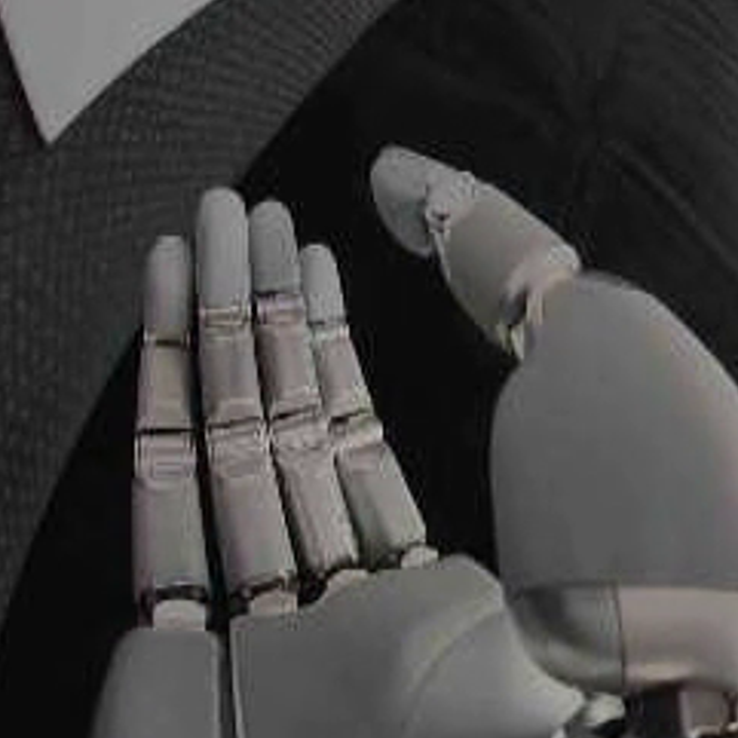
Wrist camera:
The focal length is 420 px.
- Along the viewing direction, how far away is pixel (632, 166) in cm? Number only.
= 92.2
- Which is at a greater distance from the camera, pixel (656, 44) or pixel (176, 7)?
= pixel (656, 44)
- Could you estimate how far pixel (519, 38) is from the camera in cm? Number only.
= 101.4
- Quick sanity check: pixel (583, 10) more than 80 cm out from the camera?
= yes
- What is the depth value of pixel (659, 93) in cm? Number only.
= 99.9
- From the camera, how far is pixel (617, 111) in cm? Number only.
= 96.6
